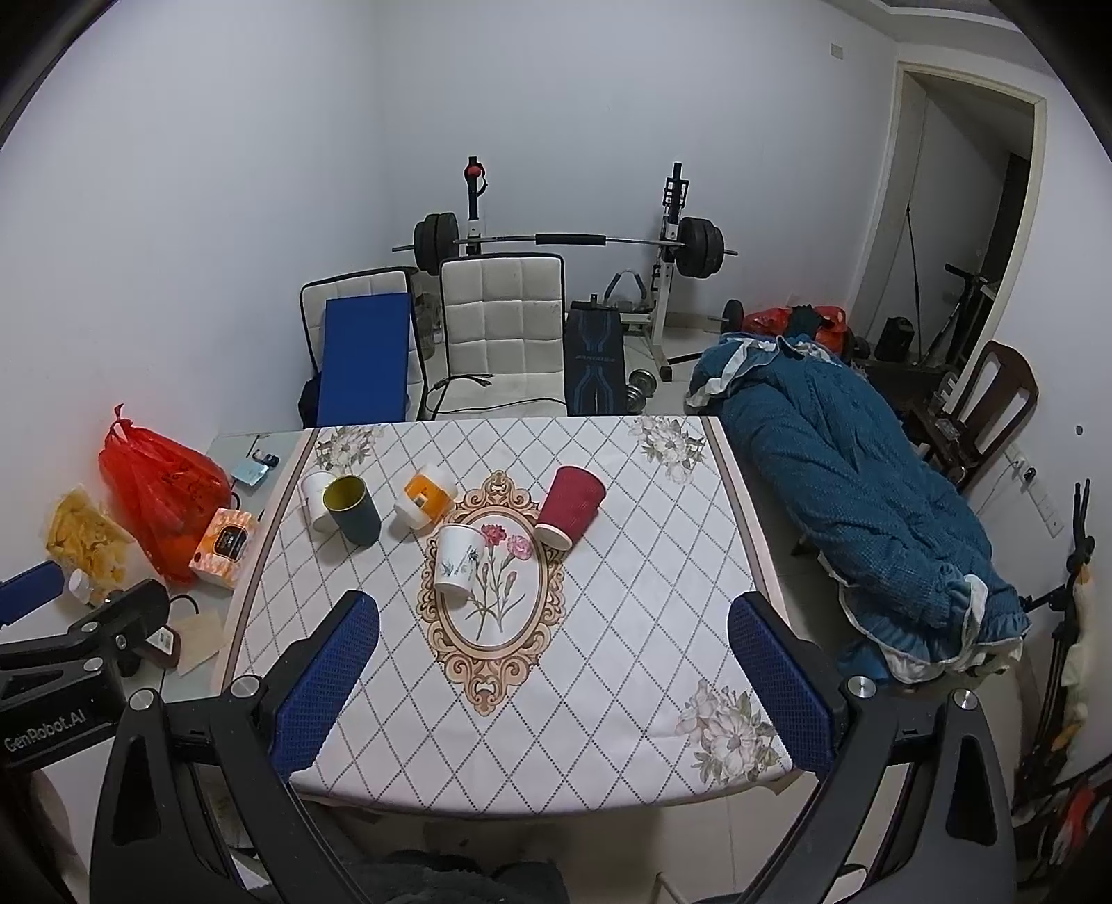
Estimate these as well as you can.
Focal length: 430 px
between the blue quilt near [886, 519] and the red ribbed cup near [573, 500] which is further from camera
the blue quilt
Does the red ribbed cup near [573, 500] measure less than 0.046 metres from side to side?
no
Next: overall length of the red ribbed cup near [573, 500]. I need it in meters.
0.127 metres
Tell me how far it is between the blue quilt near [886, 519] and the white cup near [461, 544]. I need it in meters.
1.242 metres
